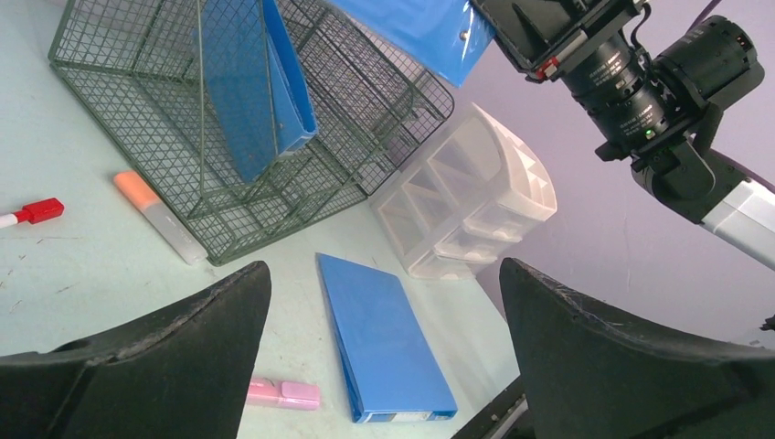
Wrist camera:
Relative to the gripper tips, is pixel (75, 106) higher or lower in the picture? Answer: Higher.
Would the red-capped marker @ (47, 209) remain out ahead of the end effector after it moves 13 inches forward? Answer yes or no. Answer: No.
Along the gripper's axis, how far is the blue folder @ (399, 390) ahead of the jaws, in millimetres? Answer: 57 millimetres.
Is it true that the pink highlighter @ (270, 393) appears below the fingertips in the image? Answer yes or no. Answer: Yes.
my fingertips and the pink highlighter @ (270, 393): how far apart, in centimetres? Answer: 26.0 centimetres.
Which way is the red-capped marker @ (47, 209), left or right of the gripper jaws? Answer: Left.
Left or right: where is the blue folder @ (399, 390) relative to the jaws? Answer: Right.
